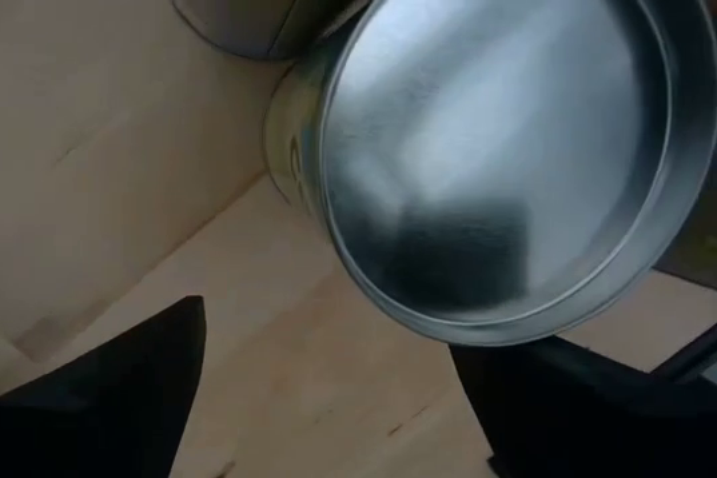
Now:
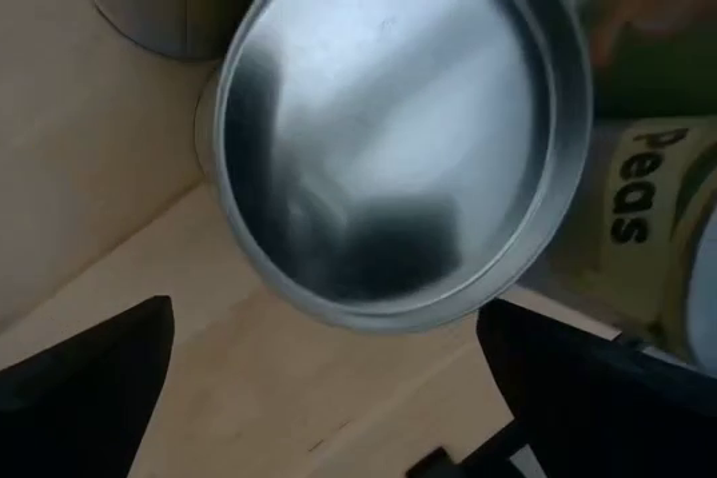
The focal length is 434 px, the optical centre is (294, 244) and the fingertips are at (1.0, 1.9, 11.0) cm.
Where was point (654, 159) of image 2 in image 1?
out of view
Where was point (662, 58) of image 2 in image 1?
out of view
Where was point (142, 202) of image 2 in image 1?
[215, 193]
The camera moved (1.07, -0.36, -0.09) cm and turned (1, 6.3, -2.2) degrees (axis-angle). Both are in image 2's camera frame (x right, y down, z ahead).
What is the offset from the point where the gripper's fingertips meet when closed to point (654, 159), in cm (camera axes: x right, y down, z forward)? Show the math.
Match in image 1: out of view, so can't triangulate
Depth: about 10.6 cm
Right of the camera = (x - centre x) * depth / focal length = (654 - 294) * 10.6 / 434 = 8.8 cm
Down from the camera = (y - centre y) * depth / focal length = (159 - 244) * 10.6 / 434 = -2.1 cm
From the fingertips = (right, down, depth) - fingertips = (8.8, -2.1, 10.6) - (1.0, 1.9, 11.0) = (7.8, -4.0, -0.4) cm
Between the fingers? no
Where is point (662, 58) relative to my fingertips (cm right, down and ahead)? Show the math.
Match in image 1: out of view, so can't triangulate
Depth: about 13.4 cm
Right of the camera: about 11.6 cm
Down from the camera: about -5.8 cm
From the fingertips = (right, down, depth) - fingertips = (11.6, -5.8, 13.4) - (1.0, 1.9, 11.0) = (10.6, -7.7, 2.4) cm
Between the fingers? no
